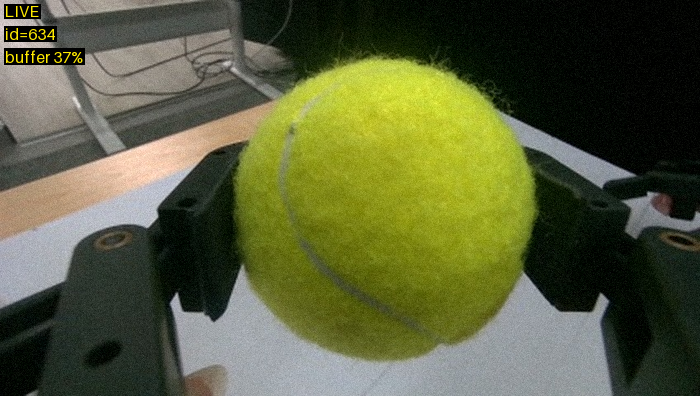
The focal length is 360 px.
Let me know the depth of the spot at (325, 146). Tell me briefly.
The spot at (325, 146) appears at a camera distance of 0.05m.
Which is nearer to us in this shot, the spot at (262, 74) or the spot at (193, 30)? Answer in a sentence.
Between the spot at (262, 74) and the spot at (193, 30), the lens is nearest to the spot at (193, 30).
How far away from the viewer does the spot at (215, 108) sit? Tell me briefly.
The spot at (215, 108) appears at a camera distance of 1.80m.
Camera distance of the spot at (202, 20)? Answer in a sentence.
The camera sees the spot at (202, 20) at a depth of 1.77m.
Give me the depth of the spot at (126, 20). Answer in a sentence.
From the viewpoint of this photo, the spot at (126, 20) is 1.54m away.
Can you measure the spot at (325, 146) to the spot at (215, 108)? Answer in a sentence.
Between the spot at (325, 146) and the spot at (215, 108), the distance is 1.93m.
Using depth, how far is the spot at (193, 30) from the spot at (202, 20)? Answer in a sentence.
The spot at (202, 20) lies at a distance from the spot at (193, 30) of about 0.06m.
